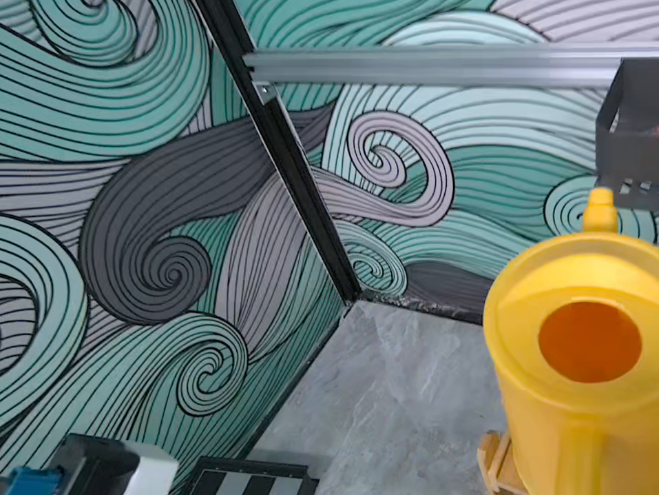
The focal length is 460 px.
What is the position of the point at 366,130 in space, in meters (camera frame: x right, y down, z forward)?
(0.054, -0.142, 0.627)

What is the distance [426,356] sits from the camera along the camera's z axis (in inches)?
26.44

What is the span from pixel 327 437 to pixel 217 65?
466mm

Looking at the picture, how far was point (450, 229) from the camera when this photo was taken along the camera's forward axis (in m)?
0.638

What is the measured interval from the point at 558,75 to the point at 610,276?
304 millimetres

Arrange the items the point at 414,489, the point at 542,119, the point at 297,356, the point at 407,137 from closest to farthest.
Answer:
the point at 542,119 < the point at 414,489 < the point at 407,137 < the point at 297,356

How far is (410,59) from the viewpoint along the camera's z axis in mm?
520

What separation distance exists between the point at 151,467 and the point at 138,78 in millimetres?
440

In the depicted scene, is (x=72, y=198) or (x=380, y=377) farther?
(x=380, y=377)

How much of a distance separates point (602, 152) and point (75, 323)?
549 millimetres

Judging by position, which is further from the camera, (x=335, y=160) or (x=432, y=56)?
(x=335, y=160)

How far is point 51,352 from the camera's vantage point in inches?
22.49

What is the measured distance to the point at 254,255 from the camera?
2.414 ft

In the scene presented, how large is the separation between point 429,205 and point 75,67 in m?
0.397

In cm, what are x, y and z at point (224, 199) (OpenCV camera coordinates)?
(-12.7, -5.8, 68.9)

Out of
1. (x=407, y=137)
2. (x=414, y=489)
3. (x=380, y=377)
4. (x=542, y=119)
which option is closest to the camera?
(x=542, y=119)

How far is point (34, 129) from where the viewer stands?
0.538 metres

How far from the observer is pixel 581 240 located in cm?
20.1

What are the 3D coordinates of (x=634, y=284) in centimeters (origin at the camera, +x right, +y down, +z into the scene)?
(13.3, 1.5, 17.7)

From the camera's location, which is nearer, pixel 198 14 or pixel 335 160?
pixel 198 14

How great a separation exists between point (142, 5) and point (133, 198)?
0.192 meters

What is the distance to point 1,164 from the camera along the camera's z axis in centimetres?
52.5

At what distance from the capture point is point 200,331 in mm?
691
